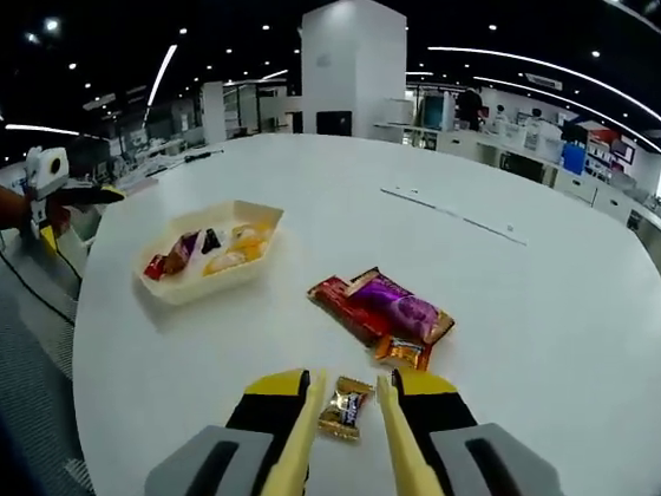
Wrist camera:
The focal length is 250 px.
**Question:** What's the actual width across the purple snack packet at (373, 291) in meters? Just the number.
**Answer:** 0.027

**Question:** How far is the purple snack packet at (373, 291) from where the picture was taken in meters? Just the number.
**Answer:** 0.200

